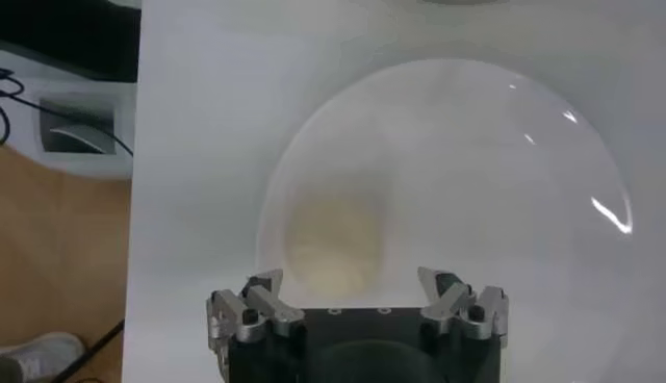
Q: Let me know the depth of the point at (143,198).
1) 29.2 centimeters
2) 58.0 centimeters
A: 1
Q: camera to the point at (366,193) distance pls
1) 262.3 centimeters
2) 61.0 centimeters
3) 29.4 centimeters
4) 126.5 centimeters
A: 3
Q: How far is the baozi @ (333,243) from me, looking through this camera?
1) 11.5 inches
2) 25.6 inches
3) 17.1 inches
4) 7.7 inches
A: 1
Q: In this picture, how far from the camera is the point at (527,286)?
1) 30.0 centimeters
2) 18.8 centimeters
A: 1
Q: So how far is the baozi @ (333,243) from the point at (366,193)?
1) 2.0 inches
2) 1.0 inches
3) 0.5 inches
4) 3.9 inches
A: 1
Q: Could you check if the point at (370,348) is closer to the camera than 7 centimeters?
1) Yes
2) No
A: 2
